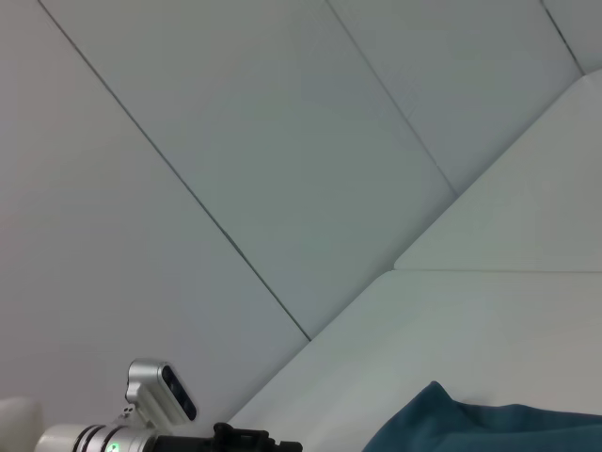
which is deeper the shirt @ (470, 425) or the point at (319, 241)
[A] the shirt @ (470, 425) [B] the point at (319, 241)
[B] the point at (319, 241)

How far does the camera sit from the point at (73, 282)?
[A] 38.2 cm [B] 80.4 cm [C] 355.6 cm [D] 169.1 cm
[B] 80.4 cm

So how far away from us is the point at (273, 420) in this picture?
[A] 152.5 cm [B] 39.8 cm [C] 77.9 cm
[C] 77.9 cm

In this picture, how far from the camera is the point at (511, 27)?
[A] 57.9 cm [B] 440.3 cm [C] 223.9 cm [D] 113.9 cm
[D] 113.9 cm

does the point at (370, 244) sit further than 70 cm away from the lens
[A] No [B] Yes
[B] Yes

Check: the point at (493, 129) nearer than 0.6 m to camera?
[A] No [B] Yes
[A] No

